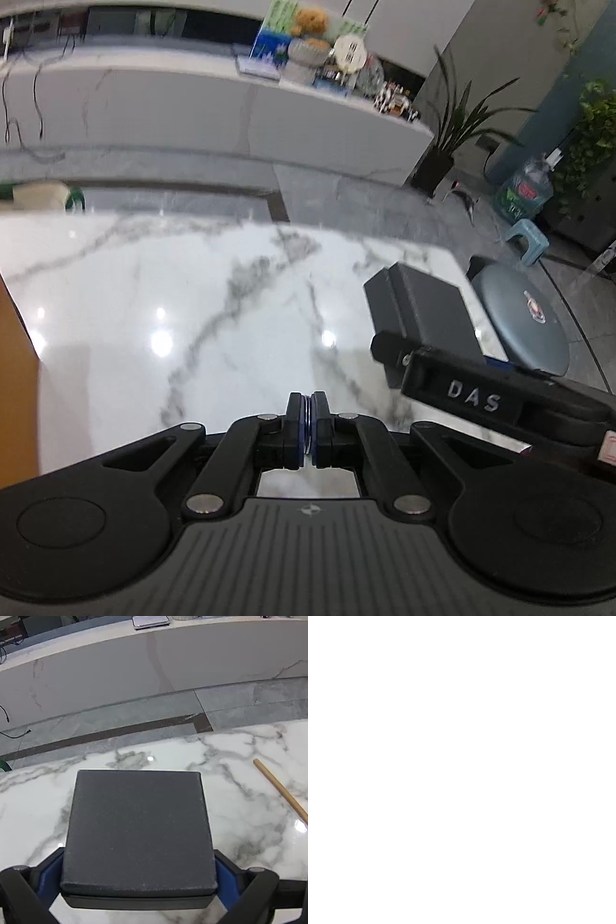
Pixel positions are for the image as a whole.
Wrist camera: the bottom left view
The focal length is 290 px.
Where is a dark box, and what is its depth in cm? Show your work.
Location: (139, 830)
Opposite edges: (66, 838), (212, 842)
Apparent size = √((212 − 66)² + (842 − 838)²) = 146 px
Physical size ≈ 6.3 cm
Depth = focal length × physical size ÷ apparent size = 290 × 6.3 ÷ 146 = 12.5 cm
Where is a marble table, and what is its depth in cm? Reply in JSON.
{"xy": [276, 798], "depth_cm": 27.9}
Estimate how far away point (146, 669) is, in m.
1.164
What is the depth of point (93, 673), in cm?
115.8
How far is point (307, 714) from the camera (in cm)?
100.3
